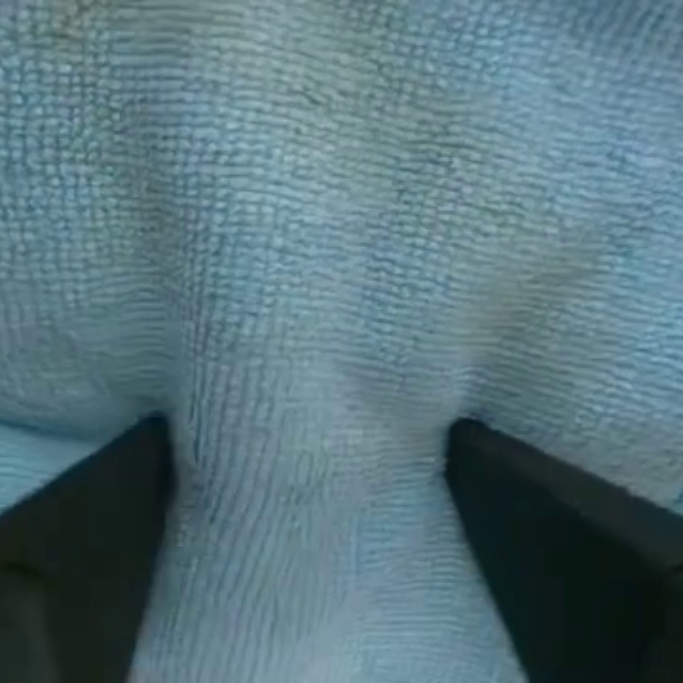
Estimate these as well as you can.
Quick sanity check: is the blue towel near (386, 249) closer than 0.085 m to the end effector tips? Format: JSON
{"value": true}

